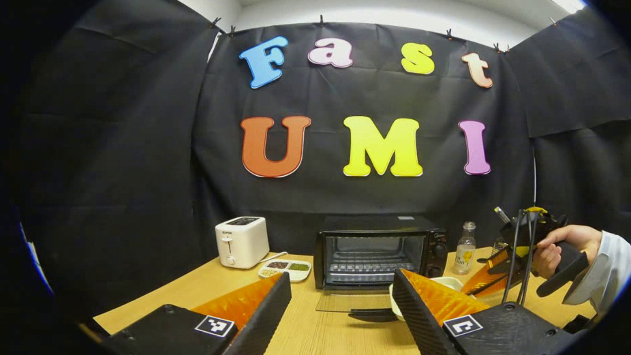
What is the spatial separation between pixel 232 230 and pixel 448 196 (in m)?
0.83

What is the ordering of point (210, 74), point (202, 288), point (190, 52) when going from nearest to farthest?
point (202, 288)
point (190, 52)
point (210, 74)

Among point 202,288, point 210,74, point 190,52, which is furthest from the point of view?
point 210,74

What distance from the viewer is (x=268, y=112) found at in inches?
35.86

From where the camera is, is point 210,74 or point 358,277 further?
point 210,74

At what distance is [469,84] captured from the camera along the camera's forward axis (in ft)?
2.58

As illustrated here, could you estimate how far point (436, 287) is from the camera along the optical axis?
98 mm

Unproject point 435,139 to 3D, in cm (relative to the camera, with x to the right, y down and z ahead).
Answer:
(50.5, -19.0, 81.6)

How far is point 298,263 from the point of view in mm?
674

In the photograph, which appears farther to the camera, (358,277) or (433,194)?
(433,194)

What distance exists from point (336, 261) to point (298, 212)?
12.45 inches

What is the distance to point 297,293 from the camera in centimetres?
48.8

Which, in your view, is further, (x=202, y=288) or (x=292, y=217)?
(x=292, y=217)

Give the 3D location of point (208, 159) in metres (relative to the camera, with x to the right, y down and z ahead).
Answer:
(-0.472, -0.088, 0.870)

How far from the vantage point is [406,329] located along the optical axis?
0.30 metres

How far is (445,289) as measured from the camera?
0.09 meters

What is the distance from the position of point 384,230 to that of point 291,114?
67.9 centimetres

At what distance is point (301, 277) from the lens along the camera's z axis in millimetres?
559

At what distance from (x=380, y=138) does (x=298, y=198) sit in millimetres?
435

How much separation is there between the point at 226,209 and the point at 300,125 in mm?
518

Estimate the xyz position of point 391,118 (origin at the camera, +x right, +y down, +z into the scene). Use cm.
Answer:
(31.8, -29.1, 85.8)

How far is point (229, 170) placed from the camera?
2.898ft

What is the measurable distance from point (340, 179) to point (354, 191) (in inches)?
3.04
